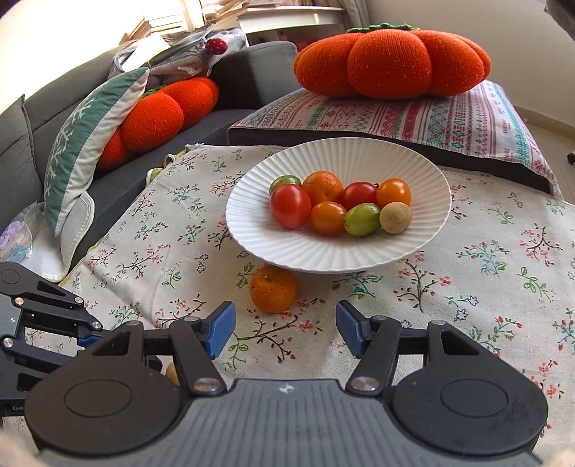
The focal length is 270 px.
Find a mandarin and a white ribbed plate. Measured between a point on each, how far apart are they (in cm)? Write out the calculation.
Mandarin: at (274, 289), depth ≈ 19.2 cm
White ribbed plate: at (356, 159), depth ≈ 29.8 cm
Gap across the image ≈ 16.1 cm
Depth gap = 29.8 - 19.2 = 10.6 cm
Distance = sqrt(gap across the image^2 + depth gap^2) = sqrt(16.1^2 + 10.6^2) = 19.3 cm
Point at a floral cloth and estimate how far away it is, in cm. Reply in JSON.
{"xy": [496, 273], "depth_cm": 17.7}
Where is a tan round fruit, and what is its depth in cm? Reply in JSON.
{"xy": [394, 216], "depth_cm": 19.5}
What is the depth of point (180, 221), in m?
0.34
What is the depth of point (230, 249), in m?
0.27
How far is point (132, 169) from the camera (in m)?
0.48
